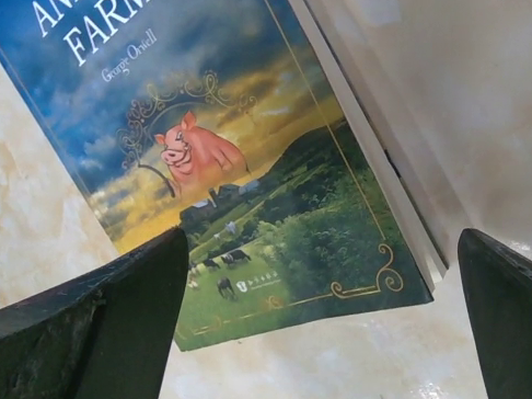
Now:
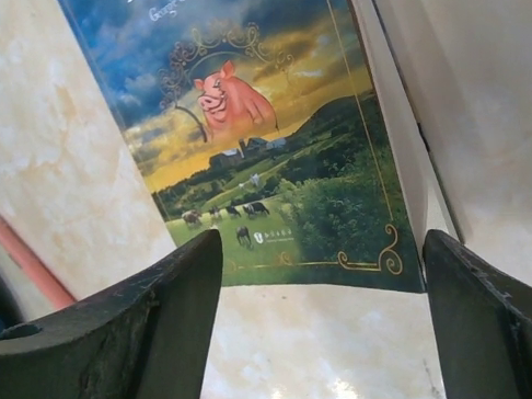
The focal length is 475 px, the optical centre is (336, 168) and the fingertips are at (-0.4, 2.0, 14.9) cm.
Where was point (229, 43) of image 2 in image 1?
[187, 93]
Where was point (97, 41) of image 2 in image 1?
[51, 108]
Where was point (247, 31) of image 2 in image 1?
[205, 79]
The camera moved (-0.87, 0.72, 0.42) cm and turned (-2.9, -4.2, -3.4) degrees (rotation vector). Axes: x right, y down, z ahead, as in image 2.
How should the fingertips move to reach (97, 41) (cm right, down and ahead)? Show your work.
Same point in image 1: (51, 108)
Lens distortion: too large to triangulate
Depth by eye: about 20.8 cm
Right of the camera = (x - centre x) * depth / focal length = (97 - 336) * 20.8 / 475 = -10.5 cm
Down from the camera = (y - centre y) * depth / focal length = (41 - 168) * 20.8 / 475 = -5.6 cm
Offset = (right, down, depth) - fingertips = (-10.5, -5.6, 20.8) - (-0.4, 2.0, 14.9) = (-10.1, -7.6, 5.9) cm
Between the fingers? no
